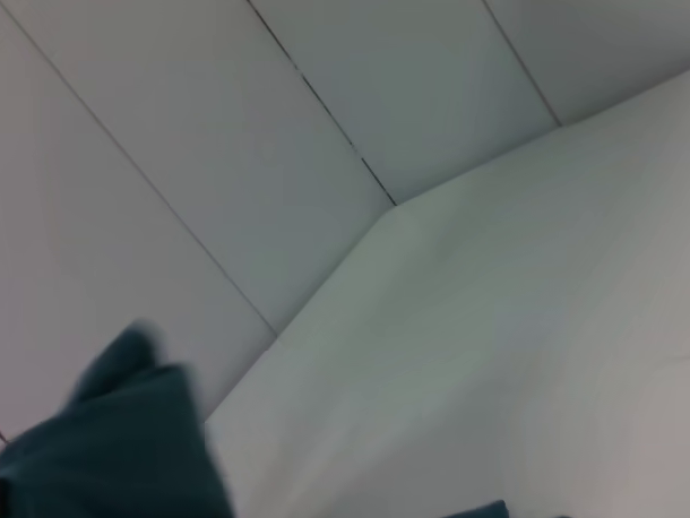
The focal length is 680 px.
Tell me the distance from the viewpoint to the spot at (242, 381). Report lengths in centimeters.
approximately 100.4 cm
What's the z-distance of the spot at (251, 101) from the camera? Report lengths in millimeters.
approximately 1163 mm
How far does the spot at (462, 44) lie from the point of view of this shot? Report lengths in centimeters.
approximately 104.8 cm
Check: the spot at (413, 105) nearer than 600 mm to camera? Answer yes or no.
no
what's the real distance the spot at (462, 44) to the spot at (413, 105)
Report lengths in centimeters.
approximately 14.5 cm
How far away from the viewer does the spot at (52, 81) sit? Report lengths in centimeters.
approximately 94.7 cm
